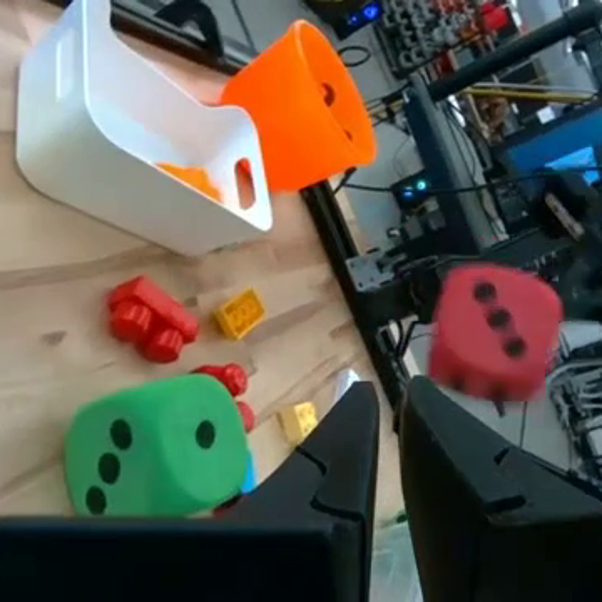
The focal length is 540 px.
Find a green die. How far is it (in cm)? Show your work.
Pixel: (154, 465)
Endpoints: (66, 468), (243, 433)
Span in pixels = sqrt((243 - 66)**2 + (468 - 433)**2) = 180 px
Actual span ~ 10.3 cm
Distance = focal length * actual span / span in pixels = 540 * 10.3 / 180 = 30.9 cm
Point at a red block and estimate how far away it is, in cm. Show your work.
Pixel: (139, 291)
Endpoints: (116, 288), (198, 323)
Span in pixels = sqrt((198 - 116)**2 + (323 - 288)**2) = 89 px
Actual span ~ 6.5 cm
Distance = focal length * actual span / span in pixels = 540 * 6.5 / 89 = 39.4 cm
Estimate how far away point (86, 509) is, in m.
0.305
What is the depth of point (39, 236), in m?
0.361
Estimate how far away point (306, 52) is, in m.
0.649
